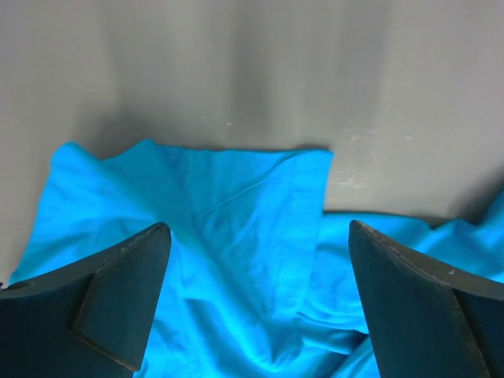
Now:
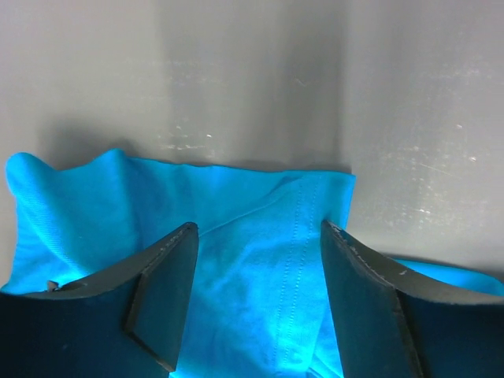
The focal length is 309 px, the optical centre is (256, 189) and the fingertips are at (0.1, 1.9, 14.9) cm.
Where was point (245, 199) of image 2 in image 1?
[252, 175]
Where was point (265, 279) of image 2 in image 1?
[267, 239]
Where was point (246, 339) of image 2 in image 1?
[250, 293]
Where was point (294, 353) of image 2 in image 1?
[290, 298]
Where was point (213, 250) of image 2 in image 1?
[225, 219]
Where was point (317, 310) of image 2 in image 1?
[308, 259]
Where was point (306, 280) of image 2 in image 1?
[299, 237]
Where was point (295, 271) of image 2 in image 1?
[291, 230]
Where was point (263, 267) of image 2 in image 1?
[265, 230]
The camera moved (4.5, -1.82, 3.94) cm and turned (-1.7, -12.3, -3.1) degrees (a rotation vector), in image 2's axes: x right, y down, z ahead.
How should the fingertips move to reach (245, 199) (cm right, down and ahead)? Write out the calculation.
In image 1: (252, 175)
Lens distortion: small
Without the rotation = (252, 175) rotated by (1.7, 12.3, 3.1) degrees = (320, 167)
Disparity in x = 320 - 245 = 75 px
Pixels from centre = 320 - 256 = 64 px
Depth = (focal length * move right - pixels from centre * move ahead) / disparity = (309 * 4.5 - 64 * 3.94) / 75 = (1390.5 - 252.16) / 75 = 1138.34 / 75 = 15.2 cm
Right of the camera = (x - centre x) * depth / focal length = (245 - 256) * 15.2 / 309 = -0.5 cm
Down from the camera = (y - centre y) * depth / focal length = (199 - 189) * 15.2 / 309 = 0.5 cm
Offset = (right, down, depth) - fingertips = (-0.5, 0.5, 15.2) - (0.1, 1.9, 14.9) = (-0.6, -1.4, 0.3) cm
If I closed now, would that point be between the fingertips? maybe
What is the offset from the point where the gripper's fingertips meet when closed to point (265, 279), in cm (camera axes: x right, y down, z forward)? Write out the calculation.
In image 1: (267, 239)
Lens distortion: small
Without the rotation = (267, 239) rotated by (1.7, 12.3, 3.1) degrees = (332, 233)
Disparity in x = 332 - 265 = 67 px
Pixels from centre = 332 - 256 = 76 px
Depth = (focal length * move right - pixels from centre * move ahead) / disparity = (309 * 4.5 - 76 * 3.94) / 67 = (1390.5 - 299.44) / 67 = 1091.06 / 67 = 16.3 cm
Right of the camera = (x - centre x) * depth / focal length = (265 - 256) * 16.3 / 309 = 0.5 cm
Down from the camera = (y - centre y) * depth / focal length = (279 - 189) * 16.3 / 309 = 4.7 cm
Offset = (right, down, depth) - fingertips = (0.5, 4.7, 16.3) - (0.1, 1.9, 14.9) = (0.4, 2.8, 1.4) cm
If I closed now, would that point be between the fingertips? no
